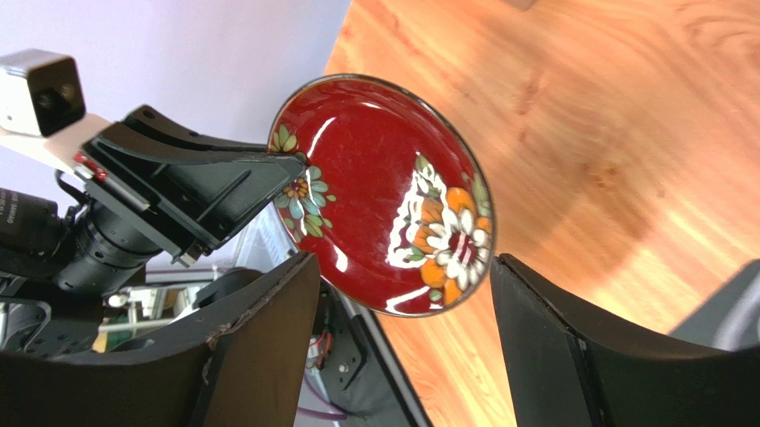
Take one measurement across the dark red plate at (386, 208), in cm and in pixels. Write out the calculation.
True size ≈ 15.2 cm
Opposite edges: (296, 93), (467, 296)
Size in pixels = sqrt((467 - 296)^2 + (296 - 93)^2) = 265 px
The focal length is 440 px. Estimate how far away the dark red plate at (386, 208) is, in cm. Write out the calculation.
Distance from the camera = focal length * true size / size in pixels = 440 * 15.2 / 265 = 25.2 cm
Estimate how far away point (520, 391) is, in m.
0.110
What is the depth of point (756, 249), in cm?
22.5
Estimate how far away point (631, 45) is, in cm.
28.0
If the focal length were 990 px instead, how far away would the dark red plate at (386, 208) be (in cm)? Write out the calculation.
Distance from the camera = focal length * true size / size in pixels = 990 * 15.2 / 265 = 56.8 cm
